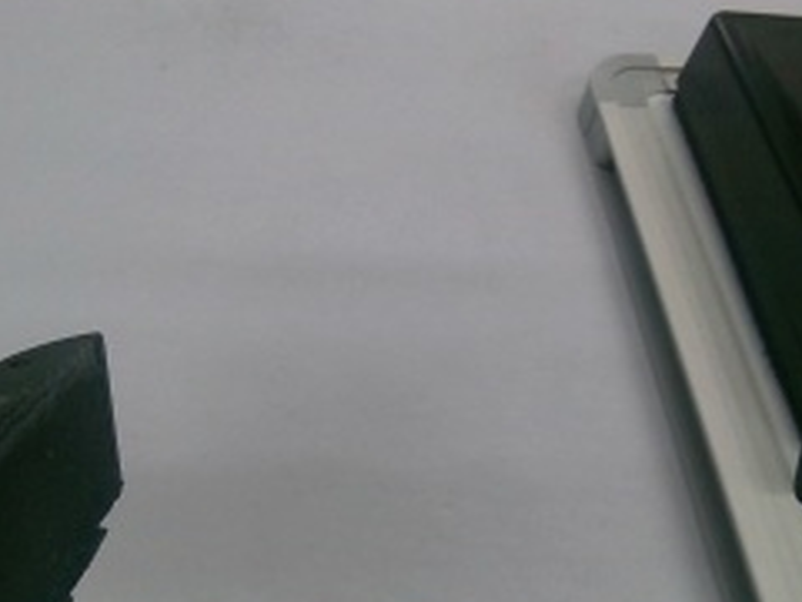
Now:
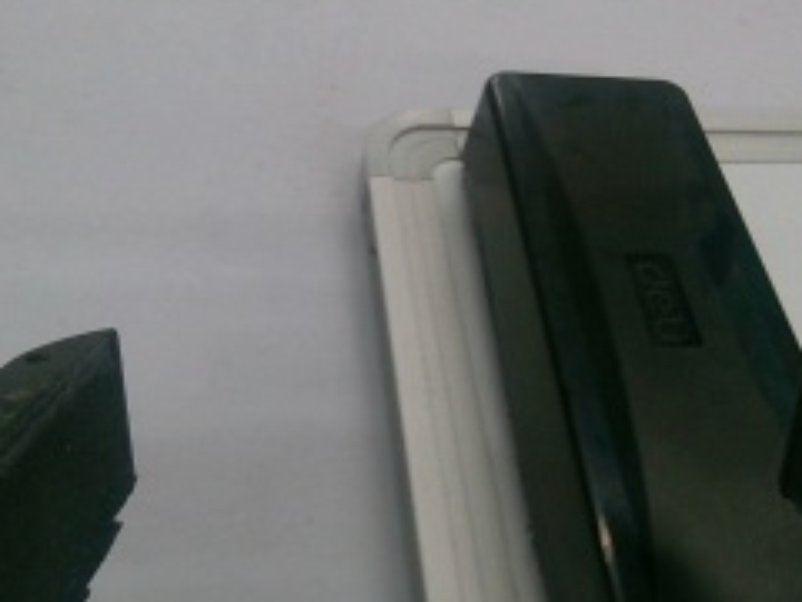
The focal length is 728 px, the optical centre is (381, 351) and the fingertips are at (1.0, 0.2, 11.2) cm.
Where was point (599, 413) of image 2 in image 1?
out of view
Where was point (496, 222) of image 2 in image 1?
[725, 120]
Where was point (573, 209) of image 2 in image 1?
[795, 106]
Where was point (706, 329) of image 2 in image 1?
out of view
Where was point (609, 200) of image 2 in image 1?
out of view
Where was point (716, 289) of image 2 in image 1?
out of view
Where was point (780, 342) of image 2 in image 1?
out of view
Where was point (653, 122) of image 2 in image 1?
out of view
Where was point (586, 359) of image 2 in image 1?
out of view
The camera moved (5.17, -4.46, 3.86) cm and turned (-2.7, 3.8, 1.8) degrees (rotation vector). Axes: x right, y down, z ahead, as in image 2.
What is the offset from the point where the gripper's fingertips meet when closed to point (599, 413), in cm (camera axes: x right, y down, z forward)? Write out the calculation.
Same point in image 1: out of view, so can't triangulate
Estimated depth: about 12.6 cm
Right of the camera = (x - centre x) * depth / focal length = (599 - 381) * 12.6 / 728 = 3.8 cm
Down from the camera = (y - centre y) * depth / focal length = (413 - 351) * 12.6 / 728 = 1.1 cm
Offset = (right, down, depth) - fingertips = (3.8, 1.1, 12.6) - (1.0, 0.2, 11.2) = (2.8, 0.9, 1.4) cm
Between the fingers? maybe
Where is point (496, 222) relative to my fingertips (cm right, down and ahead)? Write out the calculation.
Same point in image 1: (725, 120)
Lens distortion: small
Corrected for the turn = (725, 120) rotated by (2.7, -3.8, -1.8) degrees = (665, 79)
Shift in x = 665 - 496 = 169 px
Pixels from centre = 665 - 381 = 284 px
Depth = (focal length * move right - pixels from centre * move ahead) / shift = (728 * 5.17 - 284 * 3.86) / 169 = (3763.76 - 1096.24) / 169 = 2667.52 / 169 = 15.8 cm
Right of the camera = (x - centre x) * depth / focal length = (496 - 381) * 15.8 / 728 = 2.5 cm
Down from the camera = (y - centre y) * depth / focal length = (222 - 351) * 15.8 / 728 = -2.8 cm
Offset = (right, down, depth) - fingertips = (2.5, -2.8, 15.8) - (1.0, 0.2, 11.2) = (1.5, -3.0, 4.6) cm
Between the fingers? no
